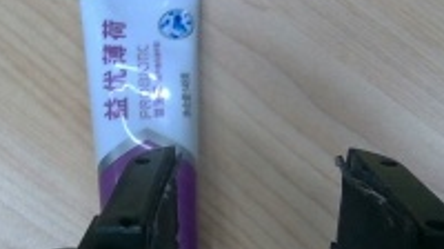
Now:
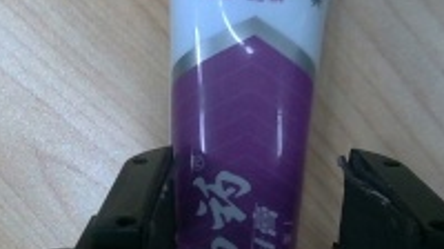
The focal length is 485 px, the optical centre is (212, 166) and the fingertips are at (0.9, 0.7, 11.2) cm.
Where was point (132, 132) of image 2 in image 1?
[77, 222]
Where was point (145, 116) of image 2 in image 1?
[85, 209]
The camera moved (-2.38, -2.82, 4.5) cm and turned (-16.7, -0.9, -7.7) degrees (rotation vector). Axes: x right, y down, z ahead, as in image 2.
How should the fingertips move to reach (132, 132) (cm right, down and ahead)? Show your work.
Same point in image 1: (77, 222)
Lens distortion: small
Corrected for the turn = (77, 222) rotated by (16.7, 0.9, 7.7) degrees = (87, 62)
Disparity in y = 62 - 132 = -70 px
Pixels from centre = 62 - 166 = -104 px
Depth = (focal length * move down - pixels from centre * move ahead) / disparity = (485 * (-2.82) - (-104) * 4.5) / (-70) = (-1367.7 - (-468)) / (-70) = -899.7 / (-70) = 12.9 cm
Right of the camera = (x - centre x) * depth / focal length = (132 - 212) * 12.9 / 485 = -2.1 cm
Down from the camera = (y - centre y) * depth / focal length = (132 - 166) * 12.9 / 485 = -0.9 cm
Offset = (right, down, depth) - fingertips = (-2.1, -0.9, 12.9) - (0.9, 0.7, 11.2) = (-3.0, -1.6, 1.7) cm
Would the fingertips close on that exact spot? no
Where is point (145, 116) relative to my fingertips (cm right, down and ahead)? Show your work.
Same point in image 1: (85, 209)
Lens distortion: small
Corrected for the turn = (85, 209) rotated by (16.7, 0.9, 7.7) degrees = (95, 49)
Disparity in y = 49 - 116 = -67 px
Pixels from centre = 49 - 166 = -117 px
Depth = (focal length * move down - pixels from centre * move ahead) / disparity = (485 * (-2.82) - (-117) * 4.5) / (-67) = (-1367.7 - (-526.5)) / (-67) = -841.2 / (-67) = 12.6 cm
Right of the camera = (x - centre x) * depth / focal length = (145 - 212) * 12.6 / 485 = -1.7 cm
Down from the camera = (y - centre y) * depth / focal length = (116 - 166) * 12.6 / 485 = -1.3 cm
Offset = (right, down, depth) - fingertips = (-1.7, -1.3, 12.6) - (0.9, 0.7, 11.2) = (-2.6, -2.0, 1.4) cm
Would the fingertips close on that exact spot? no
